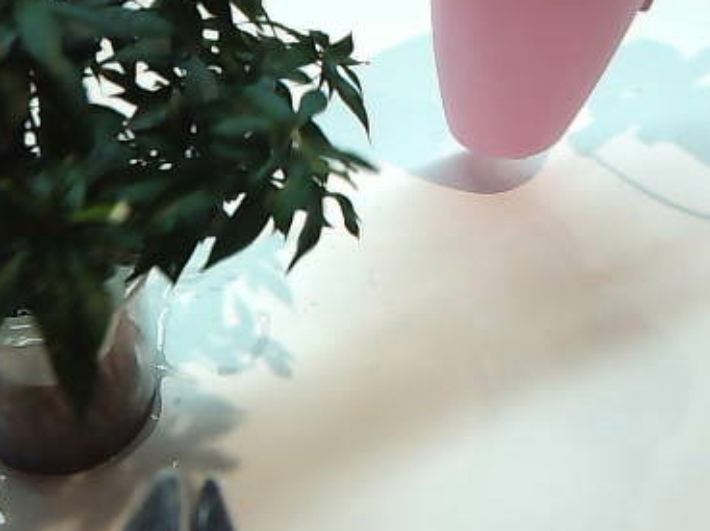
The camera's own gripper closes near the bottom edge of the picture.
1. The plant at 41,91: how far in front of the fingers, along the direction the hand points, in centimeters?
Around 14.1 cm to go.
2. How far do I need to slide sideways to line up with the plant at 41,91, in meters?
It's 0.052 m to the left.
